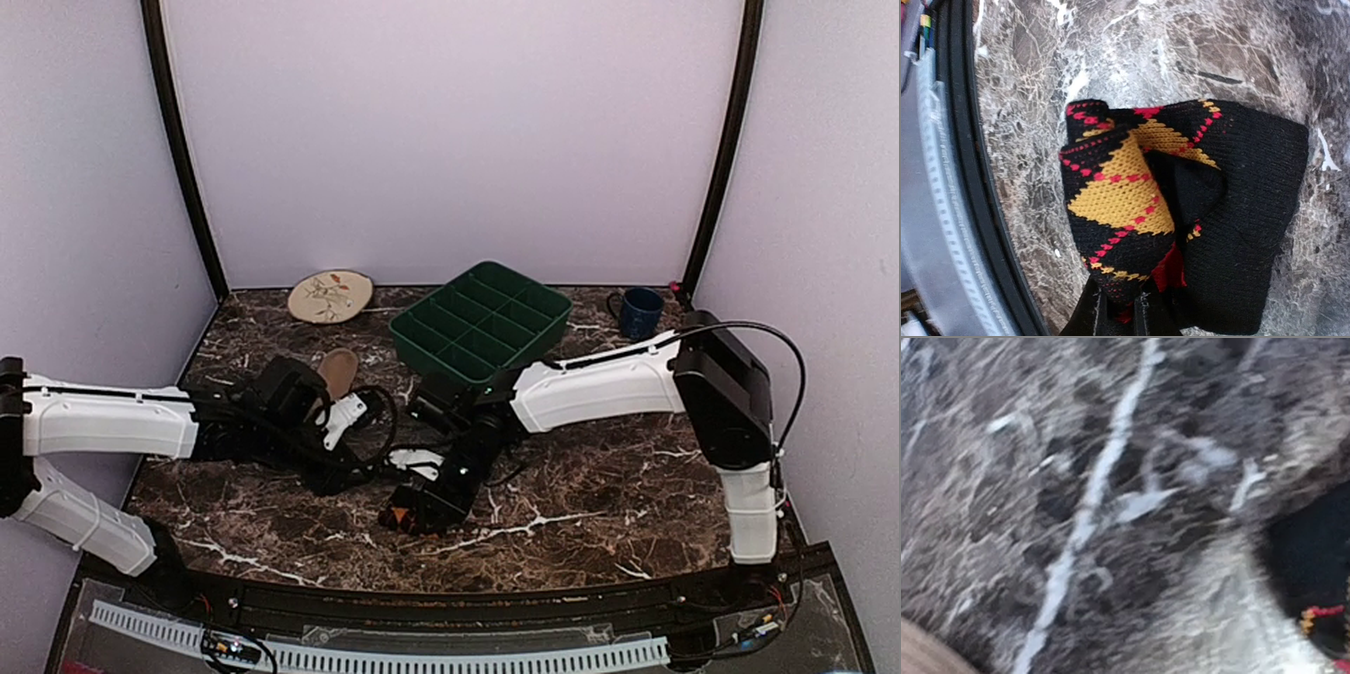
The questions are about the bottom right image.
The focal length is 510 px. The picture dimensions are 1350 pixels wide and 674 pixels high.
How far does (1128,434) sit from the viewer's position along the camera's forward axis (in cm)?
17.0

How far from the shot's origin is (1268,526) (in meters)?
0.165

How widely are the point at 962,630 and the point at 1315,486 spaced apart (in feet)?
0.427

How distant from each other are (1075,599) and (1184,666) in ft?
0.136

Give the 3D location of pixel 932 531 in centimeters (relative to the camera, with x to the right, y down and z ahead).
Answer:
(-6.7, 1.0, 16.9)

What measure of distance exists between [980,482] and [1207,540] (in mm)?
79

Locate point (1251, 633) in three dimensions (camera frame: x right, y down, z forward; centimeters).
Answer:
(4.0, 4.3, 16.1)

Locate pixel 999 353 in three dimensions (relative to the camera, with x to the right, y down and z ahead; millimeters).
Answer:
(-47, -54, 175)

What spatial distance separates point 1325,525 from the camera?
0.152 m

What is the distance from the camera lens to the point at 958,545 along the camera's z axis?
0.168 meters

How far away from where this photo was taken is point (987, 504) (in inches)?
6.66

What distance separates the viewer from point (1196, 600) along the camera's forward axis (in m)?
0.163

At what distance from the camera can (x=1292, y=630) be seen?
16.1cm

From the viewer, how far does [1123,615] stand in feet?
0.537

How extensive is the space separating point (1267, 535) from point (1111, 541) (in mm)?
51

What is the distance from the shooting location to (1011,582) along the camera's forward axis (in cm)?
16.6

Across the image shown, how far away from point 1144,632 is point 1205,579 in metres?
0.026
